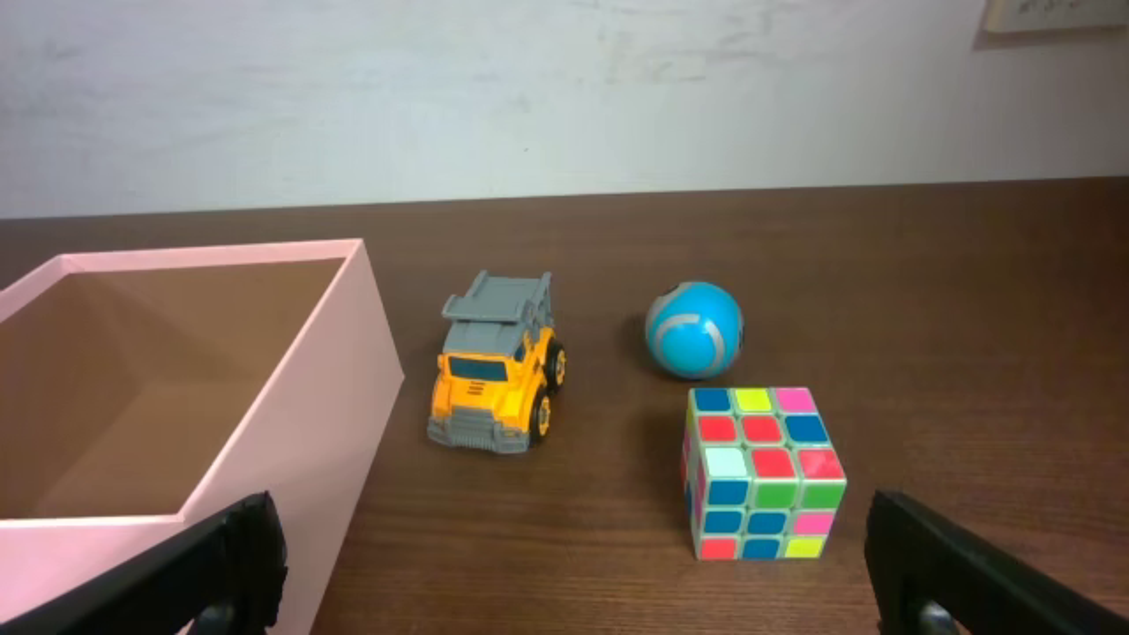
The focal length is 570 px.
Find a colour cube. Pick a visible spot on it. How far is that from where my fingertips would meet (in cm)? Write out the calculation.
Where the fingertips would meet: pixel (558, 525), depth ≈ 9.5 cm
Colour cube: pixel (762, 470), depth ≈ 23.4 cm
Forward = object depth - fingertip depth = 23.4 - 9.5 = 13.9 cm
Right of the fingertips ≈ 8.4 cm
Down from the fingertips ≈ 2.9 cm
Straight-line distance = √(forward² + right² + down²) = √(13.9² + 8.4² + 2.9²) = 16.5 cm
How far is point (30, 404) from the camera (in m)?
0.310
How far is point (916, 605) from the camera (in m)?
0.082
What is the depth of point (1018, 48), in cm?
50.5
